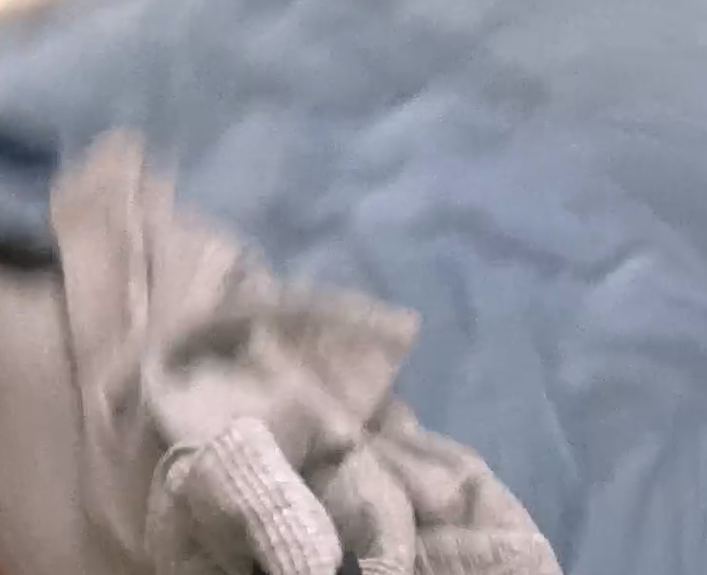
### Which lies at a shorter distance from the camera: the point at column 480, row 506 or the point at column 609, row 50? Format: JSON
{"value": "point at column 480, row 506"}

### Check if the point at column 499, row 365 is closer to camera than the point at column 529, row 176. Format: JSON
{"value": true}

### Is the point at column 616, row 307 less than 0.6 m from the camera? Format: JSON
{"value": true}

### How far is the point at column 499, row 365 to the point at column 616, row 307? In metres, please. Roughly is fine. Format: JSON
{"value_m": 0.07}

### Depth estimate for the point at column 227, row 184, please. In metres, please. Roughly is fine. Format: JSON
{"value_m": 0.40}

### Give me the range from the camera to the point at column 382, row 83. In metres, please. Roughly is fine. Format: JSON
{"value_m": 0.43}

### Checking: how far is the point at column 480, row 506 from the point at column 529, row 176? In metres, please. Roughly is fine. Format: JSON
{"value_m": 0.24}

